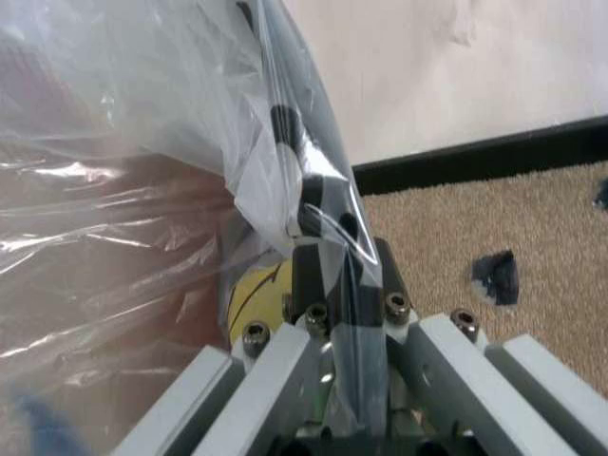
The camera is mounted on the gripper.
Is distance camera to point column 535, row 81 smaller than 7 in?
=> No.
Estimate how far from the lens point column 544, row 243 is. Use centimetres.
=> Roughly 35.8 cm from the viewpoint.
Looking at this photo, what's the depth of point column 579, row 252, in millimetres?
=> Depth: 336 mm.
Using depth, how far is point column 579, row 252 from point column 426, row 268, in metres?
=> It's about 0.161 m.
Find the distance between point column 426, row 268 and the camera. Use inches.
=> Roughly 16.4 in.
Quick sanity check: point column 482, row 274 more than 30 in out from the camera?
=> No.
